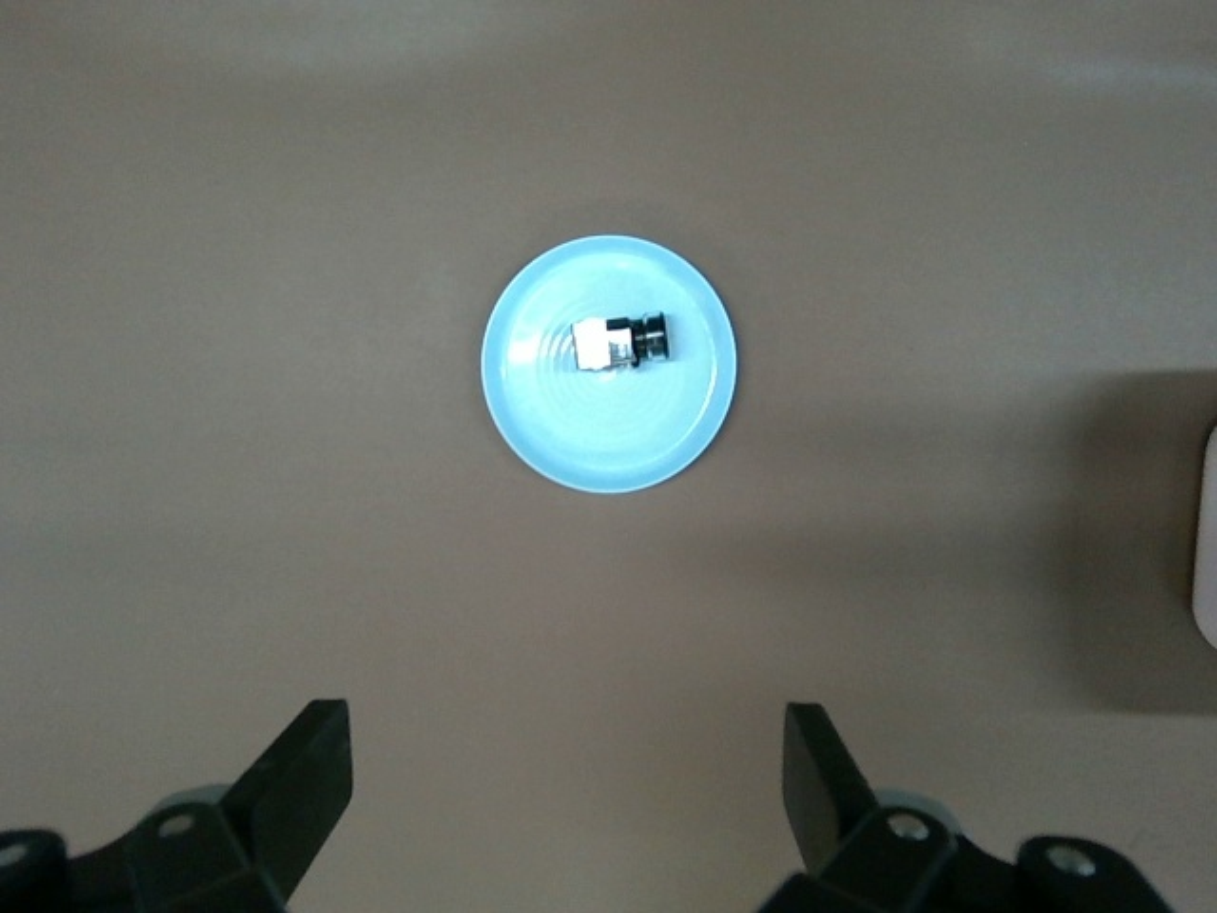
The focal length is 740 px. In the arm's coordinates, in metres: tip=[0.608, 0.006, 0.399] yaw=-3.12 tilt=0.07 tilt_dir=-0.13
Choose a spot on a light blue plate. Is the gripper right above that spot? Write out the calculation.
Light blue plate: pixel (605, 432)
Where the gripper would land: (637, 505)
Gap right in the image ≈ -0.023 m
Gap up in the image ≈ 0.056 m
Image right, in the arm's axes = (cos(yaw), sin(yaw)) = (cos(-3.12), sin(-3.12)) = (-1.000, -0.022)
Image up, in the arm's axes = (-sin(yaw), cos(yaw)) = (0.022, -1.000)
Move = gap right × image right + gap up × image up = -0.023 × (-1.000, -0.022) + 0.056 × (0.022, -1.000) = (0.024, -0.055) m
Goal = tip + move = (0.608, 0.006) + (0.024, -0.055) = (0.632, -0.049) m
Distance to move = √(0.024² + (-0.055)²) = 0.060 m
Lined up (within 0.02 m)? 0.060 ≥ 0.02, so no
